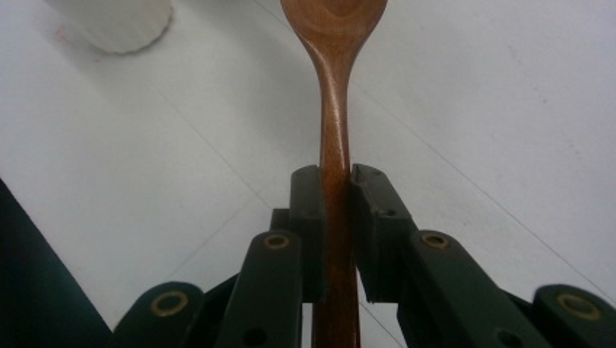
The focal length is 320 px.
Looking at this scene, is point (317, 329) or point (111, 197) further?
point (111, 197)

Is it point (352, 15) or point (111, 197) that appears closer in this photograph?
point (352, 15)

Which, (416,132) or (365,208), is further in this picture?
(416,132)

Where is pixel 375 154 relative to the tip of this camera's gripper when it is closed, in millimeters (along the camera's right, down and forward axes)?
(32, -18, 76)

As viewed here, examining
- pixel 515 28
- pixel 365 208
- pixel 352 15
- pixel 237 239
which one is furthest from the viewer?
pixel 515 28

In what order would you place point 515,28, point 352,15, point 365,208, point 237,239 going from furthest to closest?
point 515,28 → point 237,239 → point 352,15 → point 365,208

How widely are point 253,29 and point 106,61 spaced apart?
0.340 feet

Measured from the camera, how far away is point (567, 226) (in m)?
0.172

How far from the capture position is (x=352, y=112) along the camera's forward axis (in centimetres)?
19.5

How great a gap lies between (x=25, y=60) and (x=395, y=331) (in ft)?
0.978

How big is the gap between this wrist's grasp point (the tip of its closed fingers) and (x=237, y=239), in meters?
0.089

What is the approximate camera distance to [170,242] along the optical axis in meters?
0.182

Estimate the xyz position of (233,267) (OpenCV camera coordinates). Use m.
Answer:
(-0.042, 0.053, 0.177)

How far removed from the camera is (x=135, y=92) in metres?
0.208

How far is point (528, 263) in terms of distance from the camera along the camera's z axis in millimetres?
168

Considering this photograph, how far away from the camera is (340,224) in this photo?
91 mm

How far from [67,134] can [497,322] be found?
247mm

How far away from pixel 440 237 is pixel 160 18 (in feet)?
0.719

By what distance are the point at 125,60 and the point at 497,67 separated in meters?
0.245

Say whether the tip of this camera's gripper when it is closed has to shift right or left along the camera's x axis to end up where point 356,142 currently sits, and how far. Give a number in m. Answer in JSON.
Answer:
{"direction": "right", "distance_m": 0.021}

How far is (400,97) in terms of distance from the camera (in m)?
0.196

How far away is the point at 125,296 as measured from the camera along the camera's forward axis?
176 mm

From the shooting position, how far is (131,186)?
0.631 feet

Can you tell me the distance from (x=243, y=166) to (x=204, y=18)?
113 mm

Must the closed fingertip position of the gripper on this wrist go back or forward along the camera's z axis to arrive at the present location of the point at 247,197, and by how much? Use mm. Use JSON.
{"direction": "forward", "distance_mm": 74}

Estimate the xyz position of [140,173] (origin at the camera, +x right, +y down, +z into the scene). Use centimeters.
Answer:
(-10.3, 0.0, 19.4)

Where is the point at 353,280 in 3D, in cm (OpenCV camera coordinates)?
(1.3, 3.0, 8.7)
